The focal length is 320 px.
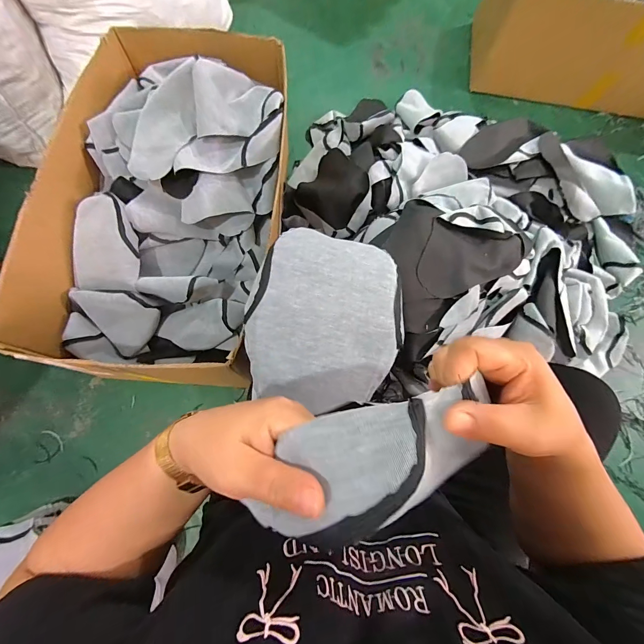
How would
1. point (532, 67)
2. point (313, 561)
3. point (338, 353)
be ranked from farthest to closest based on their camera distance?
point (532, 67), point (338, 353), point (313, 561)

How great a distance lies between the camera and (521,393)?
20.2cm

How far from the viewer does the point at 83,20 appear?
894mm

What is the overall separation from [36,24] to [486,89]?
1.414 meters

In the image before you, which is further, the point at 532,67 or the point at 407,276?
the point at 532,67

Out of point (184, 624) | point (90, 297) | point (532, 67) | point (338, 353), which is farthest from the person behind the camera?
point (532, 67)

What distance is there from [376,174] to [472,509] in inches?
29.87

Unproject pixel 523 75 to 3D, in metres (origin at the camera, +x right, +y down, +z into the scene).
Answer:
(0.681, -0.832, 1.074)

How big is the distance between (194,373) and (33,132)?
2.925 feet

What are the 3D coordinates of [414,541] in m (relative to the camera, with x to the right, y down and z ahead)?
(0.071, 0.170, 0.247)

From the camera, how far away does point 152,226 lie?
0.691 m

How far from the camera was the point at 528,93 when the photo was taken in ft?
3.695

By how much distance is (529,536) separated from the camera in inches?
11.72

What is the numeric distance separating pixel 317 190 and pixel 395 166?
0.750 feet

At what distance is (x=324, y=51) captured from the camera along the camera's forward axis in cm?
120.9

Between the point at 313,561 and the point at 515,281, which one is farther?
the point at 515,281

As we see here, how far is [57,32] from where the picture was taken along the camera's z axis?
91.8 centimetres

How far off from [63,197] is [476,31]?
1412 millimetres

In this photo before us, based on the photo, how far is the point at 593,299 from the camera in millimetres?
866

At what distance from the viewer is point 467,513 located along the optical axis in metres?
0.418

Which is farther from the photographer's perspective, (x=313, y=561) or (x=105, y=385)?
(x=105, y=385)

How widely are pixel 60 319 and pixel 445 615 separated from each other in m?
0.782

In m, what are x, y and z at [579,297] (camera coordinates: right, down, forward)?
(0.689, -0.067, 0.855)
